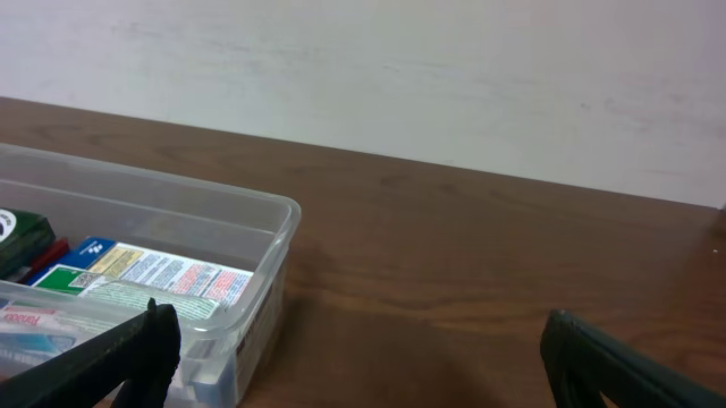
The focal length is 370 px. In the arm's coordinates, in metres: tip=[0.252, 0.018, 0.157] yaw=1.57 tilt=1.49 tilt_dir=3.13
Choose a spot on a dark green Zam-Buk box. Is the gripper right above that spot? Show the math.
Dark green Zam-Buk box: pixel (26, 231)
Going straight down, the gripper lands: below the picture
Offset right in the picture ≈ -0.234 m
Offset up in the picture ≈ 0.151 m
Picture right, in the arm's axes = (cos(yaw), sin(yaw)) = (cos(1.57), sin(1.57)) = (0.001, 1.000)
Picture up, in the arm's axes = (-sin(yaw), cos(yaw)) = (-1.000, 0.001)
Move = offset right × picture right + offset up × picture up = -0.234 × (0.001, 1.000) + 0.151 × (-1.000, 0.001) = (-0.151, -0.234) m
New position = tip + move = (0.252, 0.018) + (-0.151, -0.234) = (0.101, -0.216) m
Distance to move = √((-0.151)² + (-0.234)²) = 0.278 m
Lined up (within 0.02 m)? 0.278 ≥ 0.02, so no
